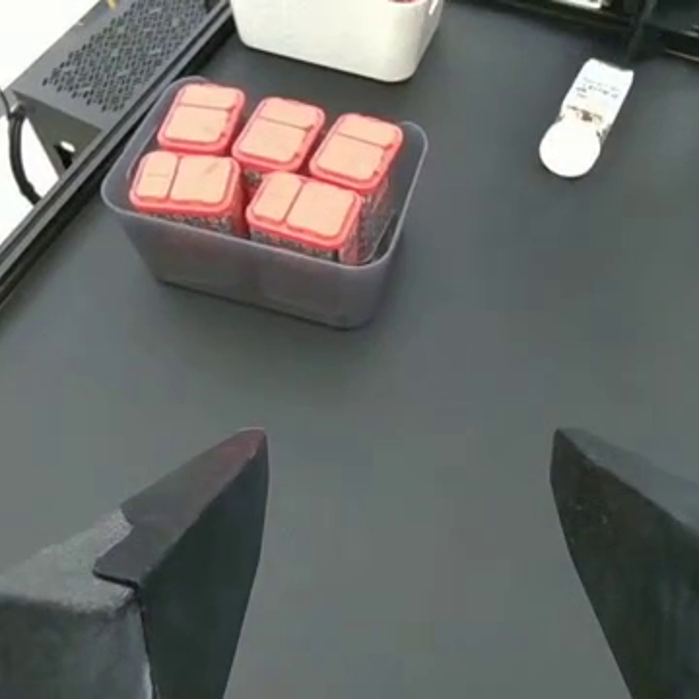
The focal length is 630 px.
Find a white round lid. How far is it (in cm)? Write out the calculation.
Location: (567, 144)
Endpoints: (557, 173), (582, 122)
Size in pixels = √((582 - 557)² + (173 - 122)²) = 57 px
True size ≈ 4.7 cm
Distance from the camera = focal length × true size / size in pixels = 630 × 4.7 / 57 = 51.9 cm
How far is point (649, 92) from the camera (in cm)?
59.0
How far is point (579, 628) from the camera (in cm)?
35.5
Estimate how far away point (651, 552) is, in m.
0.075
